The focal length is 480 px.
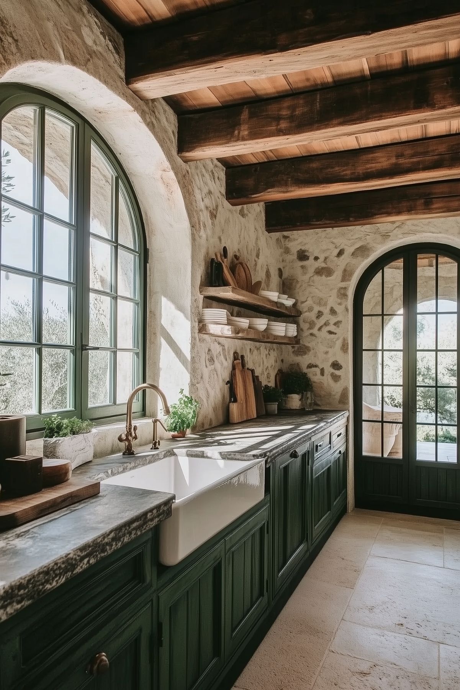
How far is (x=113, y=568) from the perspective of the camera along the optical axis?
1.29m

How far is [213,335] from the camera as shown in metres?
3.27

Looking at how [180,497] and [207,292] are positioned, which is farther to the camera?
[207,292]

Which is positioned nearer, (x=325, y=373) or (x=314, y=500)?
(x=314, y=500)

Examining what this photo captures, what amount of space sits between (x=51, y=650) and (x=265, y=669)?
1.58 meters

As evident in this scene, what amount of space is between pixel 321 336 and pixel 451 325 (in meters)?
1.20

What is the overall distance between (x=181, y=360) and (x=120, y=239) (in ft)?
2.72

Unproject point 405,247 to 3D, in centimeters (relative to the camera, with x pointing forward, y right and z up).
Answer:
(465, 169, 94)

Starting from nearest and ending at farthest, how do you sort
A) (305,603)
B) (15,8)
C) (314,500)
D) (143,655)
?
(143,655) → (15,8) → (305,603) → (314,500)

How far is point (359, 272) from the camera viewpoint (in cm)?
473

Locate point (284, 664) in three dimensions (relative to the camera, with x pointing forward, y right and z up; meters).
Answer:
(2.32, 0.26, -1.54)

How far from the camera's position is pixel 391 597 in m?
2.98

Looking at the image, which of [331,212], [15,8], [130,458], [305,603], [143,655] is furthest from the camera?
[331,212]

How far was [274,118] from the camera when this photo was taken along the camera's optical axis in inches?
110

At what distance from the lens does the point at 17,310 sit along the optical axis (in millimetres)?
2076

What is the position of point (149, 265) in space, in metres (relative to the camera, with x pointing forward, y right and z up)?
(3.15, -0.53, 0.52)

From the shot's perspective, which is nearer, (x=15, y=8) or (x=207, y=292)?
(x=15, y=8)

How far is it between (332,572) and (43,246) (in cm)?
278

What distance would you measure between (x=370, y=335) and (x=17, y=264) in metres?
3.59

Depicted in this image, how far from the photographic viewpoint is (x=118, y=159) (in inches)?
111

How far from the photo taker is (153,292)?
3.16m

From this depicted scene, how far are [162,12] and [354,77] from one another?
42.3 inches

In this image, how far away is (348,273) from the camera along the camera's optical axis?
470 cm
